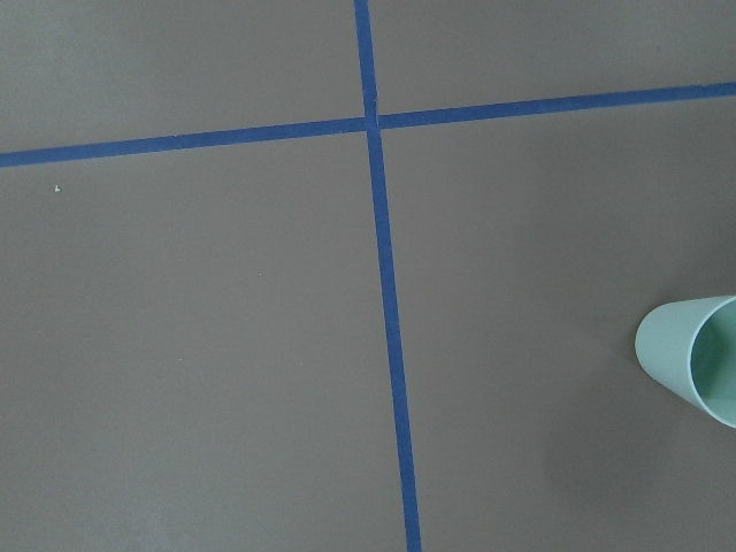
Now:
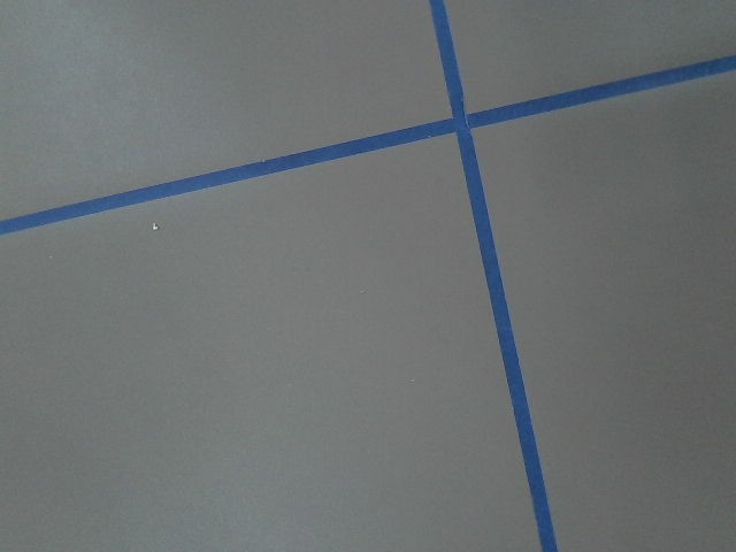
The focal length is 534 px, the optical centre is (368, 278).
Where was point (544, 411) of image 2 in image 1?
[421, 403]
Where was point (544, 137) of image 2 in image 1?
[448, 146]
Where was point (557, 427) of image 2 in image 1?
[431, 419]
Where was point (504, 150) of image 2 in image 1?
[409, 153]
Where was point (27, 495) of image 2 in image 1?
out of view
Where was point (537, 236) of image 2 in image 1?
[431, 239]
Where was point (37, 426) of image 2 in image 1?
out of view
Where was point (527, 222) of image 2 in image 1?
[423, 225]
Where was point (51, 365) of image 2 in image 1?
out of view
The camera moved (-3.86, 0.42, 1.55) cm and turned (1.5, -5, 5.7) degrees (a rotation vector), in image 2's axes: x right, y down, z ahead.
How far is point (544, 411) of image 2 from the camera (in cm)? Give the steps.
Same point in image 1: (421, 403)
Lens distortion: small
Corrected for the turn = (421, 403) rotated by (-1.5, 5, -5.7) degrees = (482, 411)
Shift in x = 482 - 544 = -62 px
Pixels from centre = 482 - 368 = 114 px
Depth = (focal length · move right - pixels from centre · move ahead) / shift = (534 · (-3.86) - 114 · 1.55) / (-62) = (-2061.24 - 176.7) / (-62) = -2237.94 / (-62) = 36.1 cm
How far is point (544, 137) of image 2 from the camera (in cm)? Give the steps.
Same point in image 1: (448, 146)
Lens distortion: small
Corrected for the turn = (448, 146) rotated by (-1.5, 5, -5.7) degrees = (483, 149)
Shift in x = 483 - 544 = -61 px
Pixels from centre = 483 - 368 = 115 px
Depth = (focal length · move right - pixels from centre · move ahead) / shift = (534 · (-3.86) - 115 · 1.55) / (-61) = (-2061.24 - 178.25) / (-61) = -2239.49 / (-61) = 36.7 cm
